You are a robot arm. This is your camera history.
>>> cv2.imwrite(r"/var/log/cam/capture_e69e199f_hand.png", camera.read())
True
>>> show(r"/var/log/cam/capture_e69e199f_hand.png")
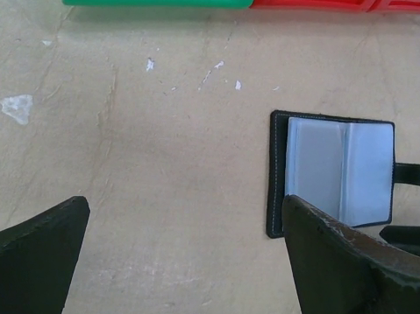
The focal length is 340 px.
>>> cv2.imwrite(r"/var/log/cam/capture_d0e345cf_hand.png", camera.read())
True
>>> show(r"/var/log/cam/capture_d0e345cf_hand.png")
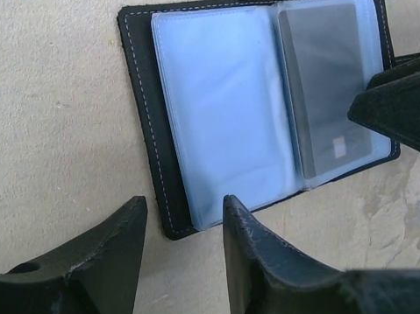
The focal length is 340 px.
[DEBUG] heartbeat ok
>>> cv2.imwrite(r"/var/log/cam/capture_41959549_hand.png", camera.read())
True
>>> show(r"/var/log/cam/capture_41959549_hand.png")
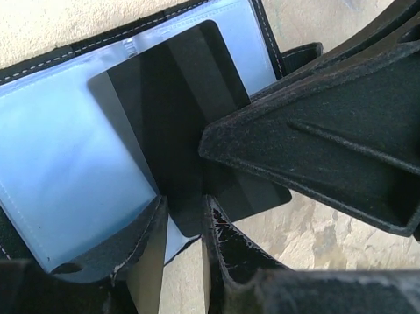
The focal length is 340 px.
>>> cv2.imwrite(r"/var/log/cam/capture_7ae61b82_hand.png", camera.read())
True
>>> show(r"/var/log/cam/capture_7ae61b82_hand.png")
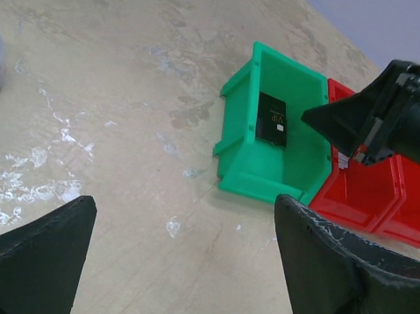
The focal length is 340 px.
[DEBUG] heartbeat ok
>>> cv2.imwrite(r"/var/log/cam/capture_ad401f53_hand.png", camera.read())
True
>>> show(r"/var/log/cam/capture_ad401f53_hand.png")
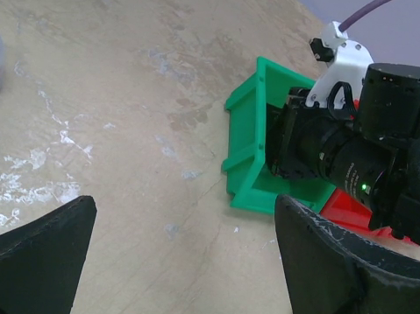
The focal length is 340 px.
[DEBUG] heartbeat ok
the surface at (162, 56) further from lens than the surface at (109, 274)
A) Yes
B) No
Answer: A
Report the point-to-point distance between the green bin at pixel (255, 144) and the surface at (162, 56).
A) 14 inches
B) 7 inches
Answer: B
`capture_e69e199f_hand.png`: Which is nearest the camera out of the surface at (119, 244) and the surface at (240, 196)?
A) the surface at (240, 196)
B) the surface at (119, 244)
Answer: B
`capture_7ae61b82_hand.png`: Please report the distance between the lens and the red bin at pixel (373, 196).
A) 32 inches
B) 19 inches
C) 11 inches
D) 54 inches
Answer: B
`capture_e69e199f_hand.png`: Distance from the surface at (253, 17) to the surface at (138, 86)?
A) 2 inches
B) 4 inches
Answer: B
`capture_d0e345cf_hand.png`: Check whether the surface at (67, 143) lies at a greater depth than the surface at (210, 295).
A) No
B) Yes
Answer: A
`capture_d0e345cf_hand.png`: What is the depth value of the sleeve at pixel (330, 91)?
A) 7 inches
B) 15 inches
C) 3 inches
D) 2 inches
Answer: A
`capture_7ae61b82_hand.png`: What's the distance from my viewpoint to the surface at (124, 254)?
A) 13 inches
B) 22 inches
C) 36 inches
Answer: A
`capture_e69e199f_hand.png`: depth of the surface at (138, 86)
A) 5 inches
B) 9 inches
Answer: B
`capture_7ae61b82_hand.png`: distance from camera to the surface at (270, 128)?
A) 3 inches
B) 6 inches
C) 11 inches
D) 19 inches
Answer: D
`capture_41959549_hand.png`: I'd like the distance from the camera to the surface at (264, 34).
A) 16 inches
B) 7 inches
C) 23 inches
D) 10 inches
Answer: B
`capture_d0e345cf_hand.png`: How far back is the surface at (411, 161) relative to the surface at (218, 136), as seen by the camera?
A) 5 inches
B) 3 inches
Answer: B
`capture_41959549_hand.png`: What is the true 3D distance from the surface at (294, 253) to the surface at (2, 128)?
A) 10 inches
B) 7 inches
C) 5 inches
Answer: B
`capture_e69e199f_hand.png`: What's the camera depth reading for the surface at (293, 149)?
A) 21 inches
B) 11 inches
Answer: B
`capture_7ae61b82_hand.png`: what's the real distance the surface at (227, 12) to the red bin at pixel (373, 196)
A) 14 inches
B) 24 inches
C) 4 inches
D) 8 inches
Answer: A
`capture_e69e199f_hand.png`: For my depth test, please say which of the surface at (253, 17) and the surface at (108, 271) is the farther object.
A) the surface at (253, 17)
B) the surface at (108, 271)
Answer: A
